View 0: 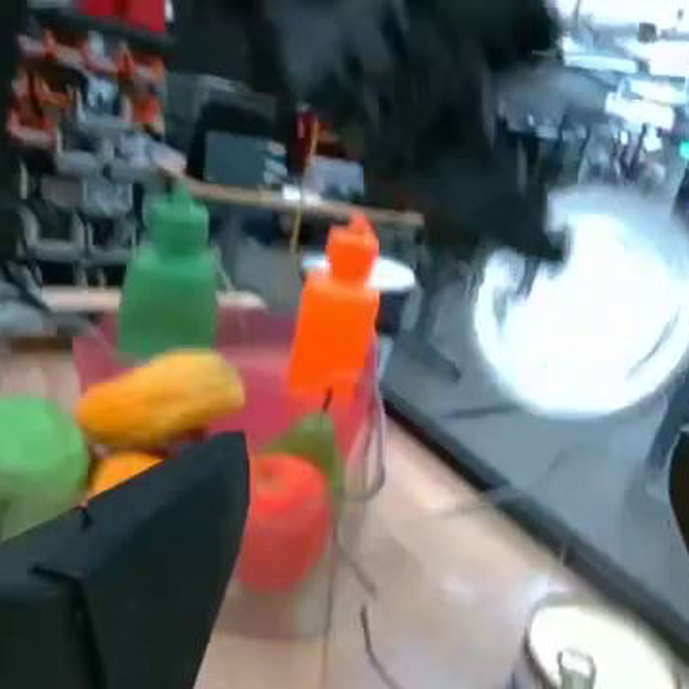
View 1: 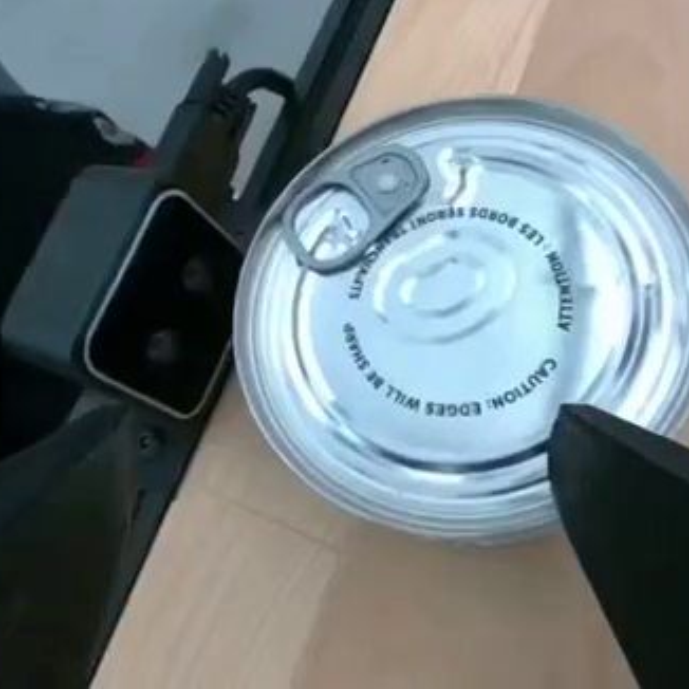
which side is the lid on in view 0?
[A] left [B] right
[A] left
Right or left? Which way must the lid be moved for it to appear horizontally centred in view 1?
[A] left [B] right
[A] left
